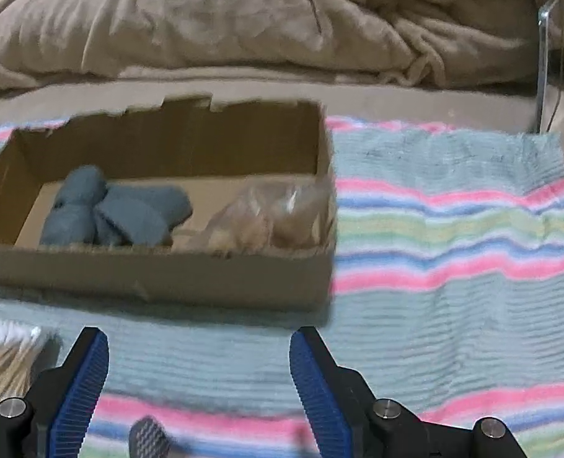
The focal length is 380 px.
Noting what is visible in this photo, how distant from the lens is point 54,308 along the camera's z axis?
0.728ft

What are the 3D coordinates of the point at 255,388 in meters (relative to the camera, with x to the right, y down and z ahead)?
(-0.012, 0.088, 0.200)

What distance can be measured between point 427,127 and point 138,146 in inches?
10.10

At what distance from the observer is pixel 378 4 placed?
409 millimetres

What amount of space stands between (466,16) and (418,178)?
283 millimetres

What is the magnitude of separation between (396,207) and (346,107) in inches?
7.56

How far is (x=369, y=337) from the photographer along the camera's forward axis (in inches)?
8.46

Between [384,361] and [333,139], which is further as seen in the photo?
[333,139]

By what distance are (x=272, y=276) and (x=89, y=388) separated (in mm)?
113

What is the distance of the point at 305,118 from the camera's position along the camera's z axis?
253mm

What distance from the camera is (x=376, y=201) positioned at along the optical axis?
0.916 feet

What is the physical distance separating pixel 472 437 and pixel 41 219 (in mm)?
326

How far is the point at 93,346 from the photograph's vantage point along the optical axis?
97 millimetres

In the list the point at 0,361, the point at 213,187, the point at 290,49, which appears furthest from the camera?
the point at 290,49

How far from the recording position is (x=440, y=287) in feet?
0.76

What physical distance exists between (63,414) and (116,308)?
0.545 ft

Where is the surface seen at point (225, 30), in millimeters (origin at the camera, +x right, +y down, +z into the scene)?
(-60, -244, 423)

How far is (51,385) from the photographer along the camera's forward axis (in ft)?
0.25

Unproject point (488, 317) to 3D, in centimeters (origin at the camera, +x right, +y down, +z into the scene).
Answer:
(13.3, 5.3, 21.2)

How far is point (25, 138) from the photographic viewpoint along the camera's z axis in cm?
26.2

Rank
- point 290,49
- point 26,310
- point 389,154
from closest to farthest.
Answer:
point 26,310, point 389,154, point 290,49

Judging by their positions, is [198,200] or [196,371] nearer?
[196,371]
